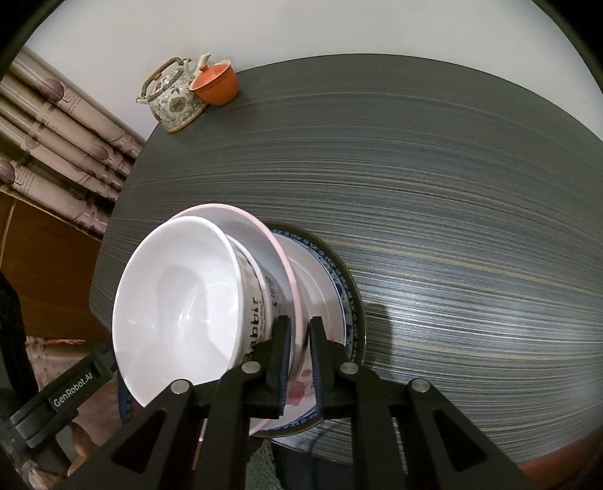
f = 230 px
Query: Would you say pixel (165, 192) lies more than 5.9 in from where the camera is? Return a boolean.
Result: True
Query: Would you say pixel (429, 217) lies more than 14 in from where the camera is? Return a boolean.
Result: False
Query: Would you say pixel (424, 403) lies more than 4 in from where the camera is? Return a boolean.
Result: False
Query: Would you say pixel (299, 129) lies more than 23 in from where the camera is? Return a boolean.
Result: False
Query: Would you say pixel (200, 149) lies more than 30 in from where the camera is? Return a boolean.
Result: False
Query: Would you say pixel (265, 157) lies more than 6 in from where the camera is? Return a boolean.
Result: True
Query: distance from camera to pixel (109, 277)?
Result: 12.9 in
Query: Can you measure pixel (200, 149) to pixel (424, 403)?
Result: 15.7 in
